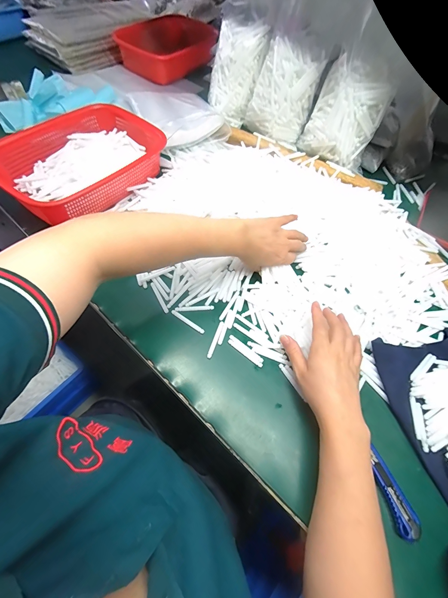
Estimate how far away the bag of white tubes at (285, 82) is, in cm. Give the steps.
Opposite edges: (306, 43), (272, 139)
Real size ≈ 21.9 cm
Apparent size = sqrt((306 - 272)^2 + (139 - 43)^2) = 102 px
Focal length ≈ 280 px
Distance = focal length * real size / apparent size = 280 * 21.9 / 102 = 60.1 cm
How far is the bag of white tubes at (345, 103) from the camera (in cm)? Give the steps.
Opposite edges: (377, 60), (327, 160)
Real size ≈ 22.3 cm
Apparent size = sqrt((377 - 327)^2 + (160 - 60)^2) = 112 px
Distance = focal length * real size / apparent size = 280 * 22.3 / 112 = 55.8 cm
